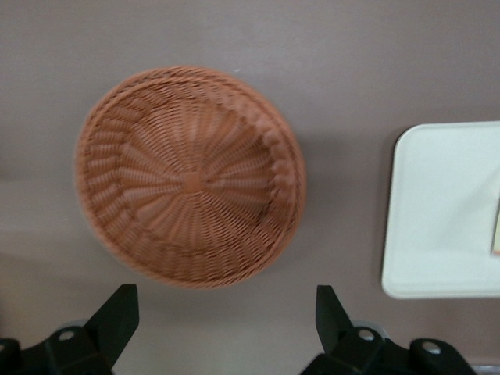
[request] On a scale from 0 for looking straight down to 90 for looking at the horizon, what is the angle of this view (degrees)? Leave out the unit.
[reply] 18
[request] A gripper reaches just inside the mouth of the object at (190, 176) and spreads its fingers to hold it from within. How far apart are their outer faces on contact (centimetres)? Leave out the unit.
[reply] 27.4
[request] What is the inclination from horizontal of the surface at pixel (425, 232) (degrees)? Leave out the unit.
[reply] 0
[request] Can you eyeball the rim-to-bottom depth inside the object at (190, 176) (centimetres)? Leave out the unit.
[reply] 5.0
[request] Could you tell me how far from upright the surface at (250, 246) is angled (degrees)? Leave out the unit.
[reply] 39
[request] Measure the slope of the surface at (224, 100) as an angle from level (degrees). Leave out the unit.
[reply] 57
